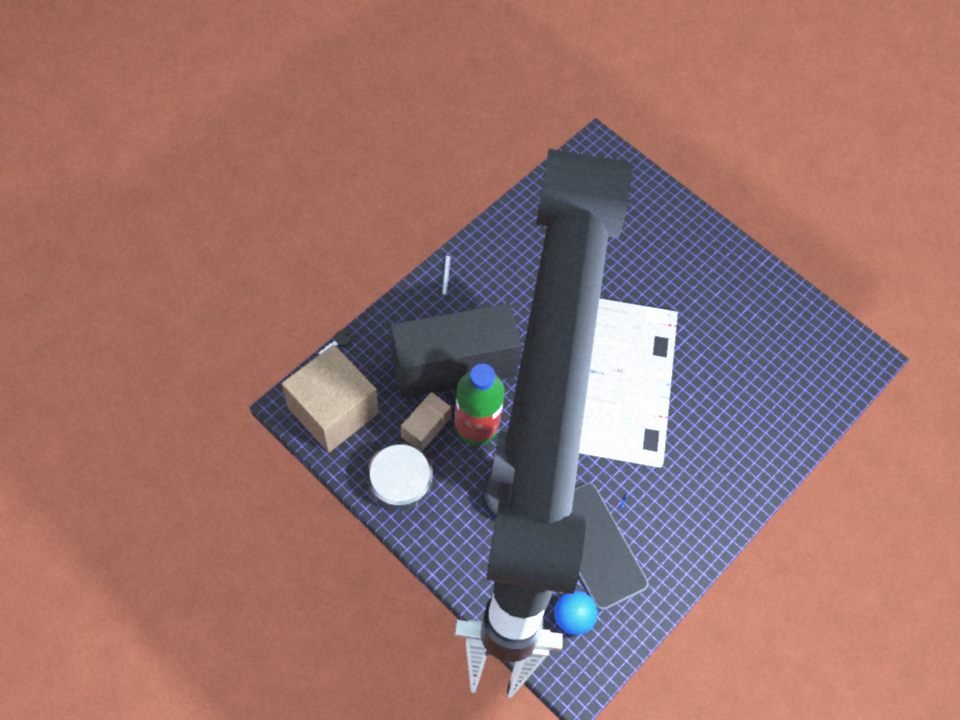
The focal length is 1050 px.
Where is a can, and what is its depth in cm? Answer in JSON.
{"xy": [399, 477], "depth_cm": 135.8}
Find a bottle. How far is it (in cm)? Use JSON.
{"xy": [478, 405], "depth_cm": 131.6}
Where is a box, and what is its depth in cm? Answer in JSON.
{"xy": [426, 421], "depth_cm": 138.9}
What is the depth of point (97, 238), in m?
2.454
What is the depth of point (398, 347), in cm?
137.3
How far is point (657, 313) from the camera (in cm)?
151.3
